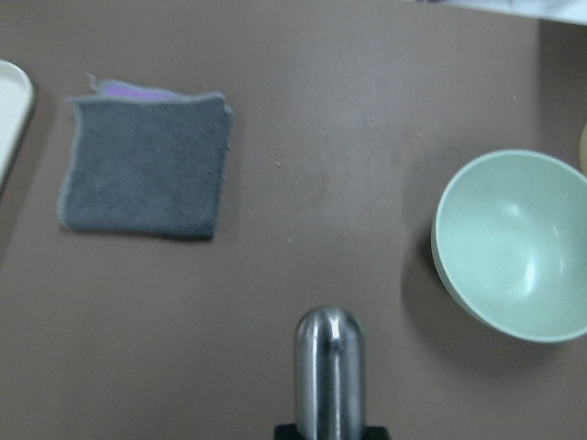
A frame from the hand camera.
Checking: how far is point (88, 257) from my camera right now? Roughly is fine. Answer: 33 cm.
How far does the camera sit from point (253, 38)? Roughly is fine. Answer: 40 cm or so.
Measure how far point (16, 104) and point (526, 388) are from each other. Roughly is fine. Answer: approx 48 cm
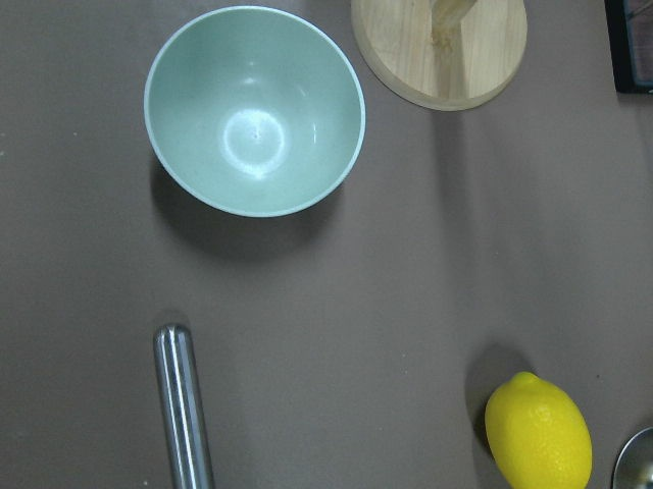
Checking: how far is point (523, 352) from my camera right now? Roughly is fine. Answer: 37 cm.
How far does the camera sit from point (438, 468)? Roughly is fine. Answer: 34 cm or so.
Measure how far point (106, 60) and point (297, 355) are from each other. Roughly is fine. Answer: approx 25 cm
